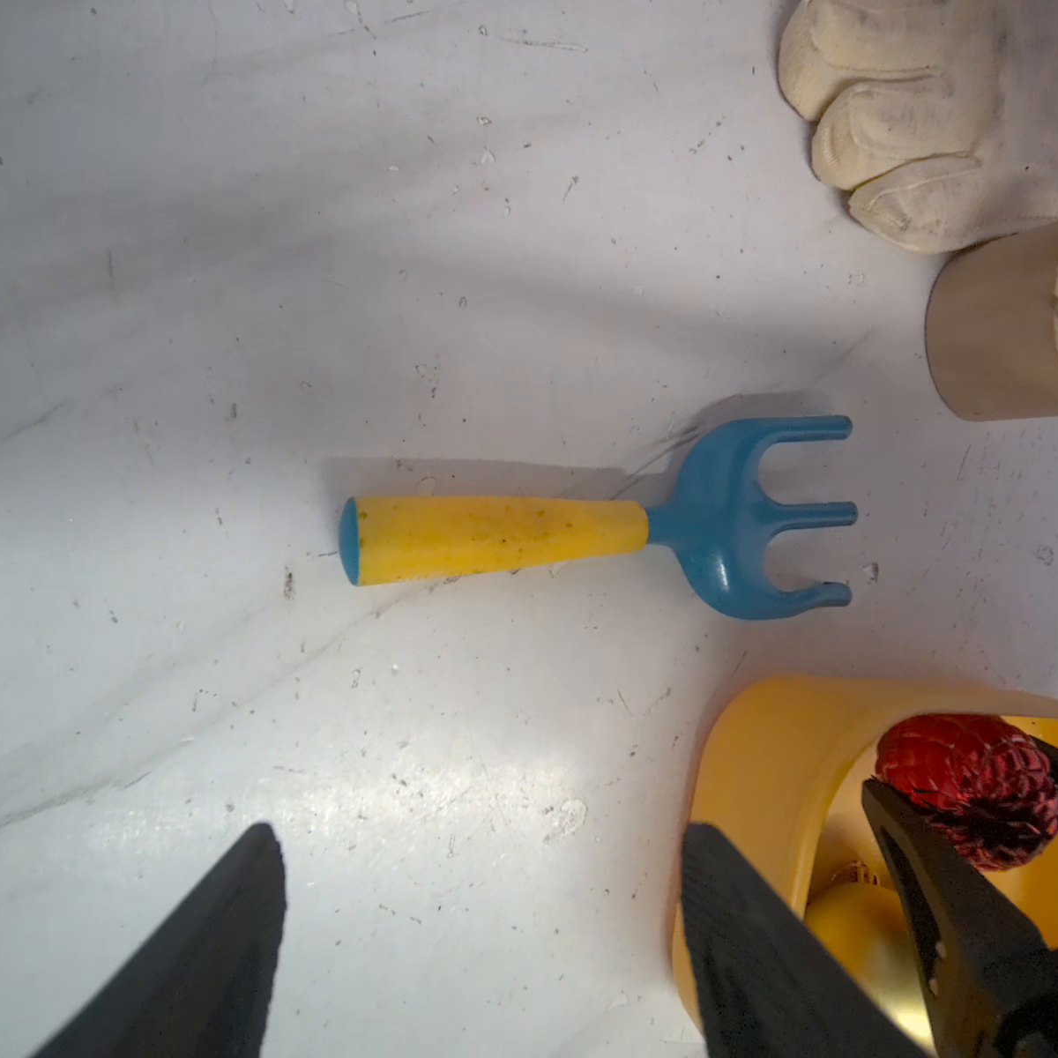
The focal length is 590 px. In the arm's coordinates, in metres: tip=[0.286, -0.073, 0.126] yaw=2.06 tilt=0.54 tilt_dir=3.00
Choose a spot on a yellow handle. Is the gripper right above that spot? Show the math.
Yellow handle: at (419, 534)
Spot straight below the gripper: (384, 670)
Gap right in the picture ≈ 0.006 m
Gap up in the picture ≈ 0.044 m
Picture right, in the arm's axes = (cos(yaw), sin(yaw)) = (cos(2.06), sin(2.06)) = (-0.470, 0.883)
Picture up, in the arm's axes = (-sin(yaw), cos(yaw)) = (-0.883, -0.470)
Move = gap right × picture right + gap up × picture up = 0.006 × (-0.470, 0.883) + 0.044 × (-0.883, -0.470) = (-0.042, -0.015) m
Target = tip + move = (0.286, -0.073) + (-0.042, -0.015) = (0.244, -0.088) m
Length of the move = √((-0.042)² + (-0.015)²) = 0.045 m
Lined up (within 0.02 m)? 0.045 ≥ 0.02, so no
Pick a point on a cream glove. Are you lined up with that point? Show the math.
Cream glove: at (983, 112)
Spot straight below the gripper: (384, 670)
Gap right in the picture ≈ 0.260 m
Gap up in the picture ≈ 0.210 m
Picture right, in the arm's axes = (cos(yaw), sin(yaw)) = (cos(2.06), sin(2.06)) = (-0.470, 0.883)
Picture up, in the arm's axes = (-sin(yaw), cos(yaw)) = (-0.883, -0.470)
Move = gap right × picture right + gap up × picture up = 0.260 × (-0.470, 0.883) + 0.210 × (-0.883, -0.470) = (-0.308, 0.131) m
Target = tip + move = (0.286, -0.073) + (-0.308, 0.131) = (-0.022, 0.058) m
Length of the move = √((-0.308)² + 0.131²) = 0.335 m
Lined up (within 0.02 m)? 0.335 ≥ 0.02, so no
